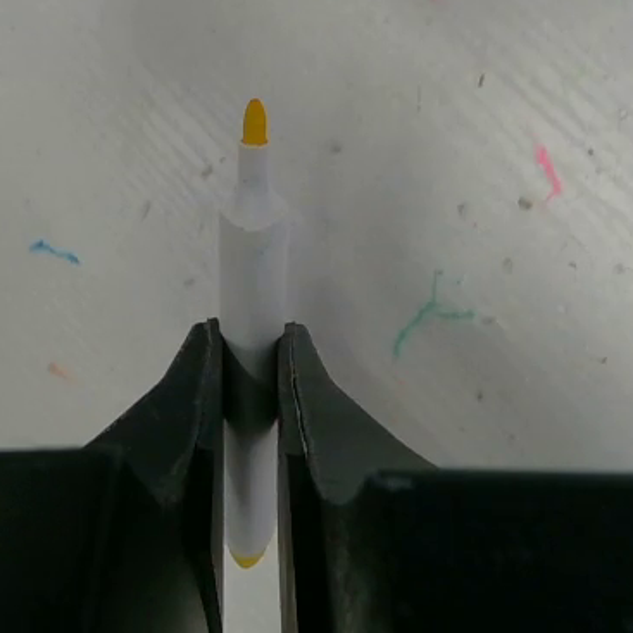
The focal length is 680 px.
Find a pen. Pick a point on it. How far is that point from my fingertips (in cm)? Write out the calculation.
Where the fingertips would meet: at (250, 311), depth ≈ 14.9 cm
Pen: at (245, 314), depth ≈ 13.2 cm
Forward = object depth - fingertip depth = 13.2 - 14.9 = -1.7 cm
Right of the fingertips ≈ -0.1 cm
Down from the fingertips ≈ -0.1 cm
Straight-line distance = √(forward² + right² + down²) = √((-1.7)² + (-0.1)² + (-0.1)²) = 1.7 cm
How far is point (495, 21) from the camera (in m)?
0.169
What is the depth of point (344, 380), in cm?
18.7
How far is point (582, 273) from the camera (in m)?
0.171
